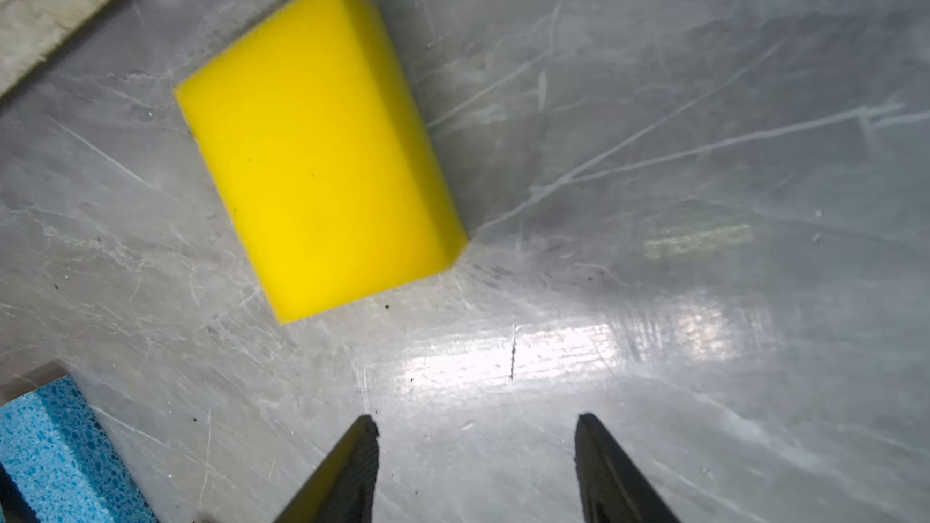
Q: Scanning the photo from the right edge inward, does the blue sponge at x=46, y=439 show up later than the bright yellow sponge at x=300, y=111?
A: yes
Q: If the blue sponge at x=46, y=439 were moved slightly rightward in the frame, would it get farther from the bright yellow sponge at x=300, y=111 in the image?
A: no
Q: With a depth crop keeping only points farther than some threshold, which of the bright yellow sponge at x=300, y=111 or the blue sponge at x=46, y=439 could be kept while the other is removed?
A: the blue sponge
